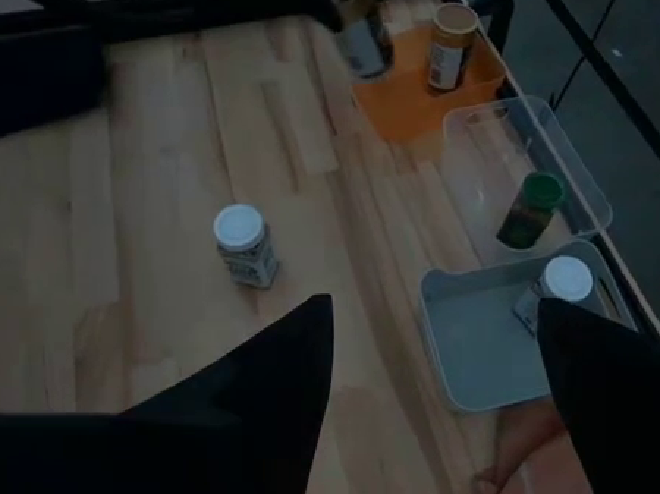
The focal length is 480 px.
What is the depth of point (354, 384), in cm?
49.1
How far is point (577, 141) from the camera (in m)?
1.743
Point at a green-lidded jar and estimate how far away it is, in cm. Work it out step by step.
Location: (539, 198)
Edge pixels: (514, 202), (551, 221)
Apparent span = √((551 − 514)² + (221 − 202)²) = 42 px
Real span ≈ 4.2 cm
Depth = focal length × real span ÷ apparent span = 480 × 4.2 ÷ 42 = 48.0 cm
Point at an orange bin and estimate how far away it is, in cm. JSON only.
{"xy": [405, 110], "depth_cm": 65.4}
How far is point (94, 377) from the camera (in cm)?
47.3
